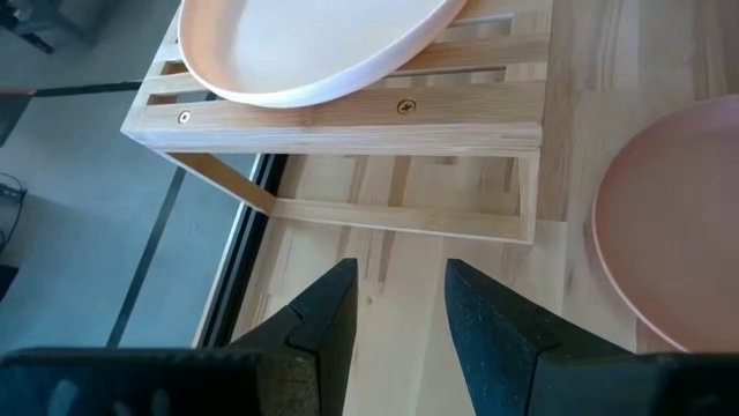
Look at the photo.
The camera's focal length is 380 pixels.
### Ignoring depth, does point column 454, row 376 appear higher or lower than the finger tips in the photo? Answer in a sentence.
Point column 454, row 376 is lower in the photo.

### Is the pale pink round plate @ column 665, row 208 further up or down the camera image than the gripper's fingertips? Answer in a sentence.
The pale pink round plate @ column 665, row 208 is further up in the camera image.

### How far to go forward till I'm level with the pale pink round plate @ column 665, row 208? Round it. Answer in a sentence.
Along where the gripper points, the separation between its tips and the pale pink round plate @ column 665, row 208 is 15 centimeters.

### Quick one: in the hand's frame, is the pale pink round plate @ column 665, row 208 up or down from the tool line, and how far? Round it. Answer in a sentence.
In the end effector's frame, the vertical correction needed to align with the pale pink round plate @ column 665, row 208 is 3 centimeters down.

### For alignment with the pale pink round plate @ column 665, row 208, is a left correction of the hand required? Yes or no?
no

